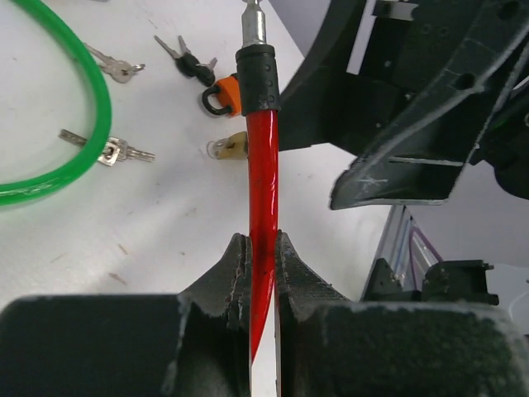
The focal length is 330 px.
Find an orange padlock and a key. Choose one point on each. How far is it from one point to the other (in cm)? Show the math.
Orange padlock: at (225, 88), depth ≈ 35.5 cm
Key: at (120, 69), depth ≈ 28.6 cm
Offset across the image ≈ 8.5 cm
Depth offset = 35.5 - 28.6 = 6.9 cm
Total distance = √(offset across the image² + depth offset²) = √(8.5² + 6.9²) = 10.9 cm
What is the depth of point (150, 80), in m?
0.31
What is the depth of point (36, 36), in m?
0.24
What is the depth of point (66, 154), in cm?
23.2
